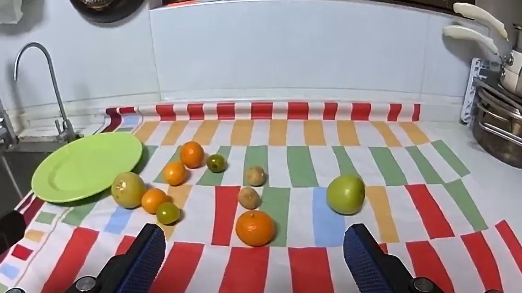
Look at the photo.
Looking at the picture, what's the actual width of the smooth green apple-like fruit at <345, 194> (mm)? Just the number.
48
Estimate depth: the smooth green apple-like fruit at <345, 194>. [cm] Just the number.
31.8
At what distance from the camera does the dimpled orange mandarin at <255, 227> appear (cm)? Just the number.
29.0
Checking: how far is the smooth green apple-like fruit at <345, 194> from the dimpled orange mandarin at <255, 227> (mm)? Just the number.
113
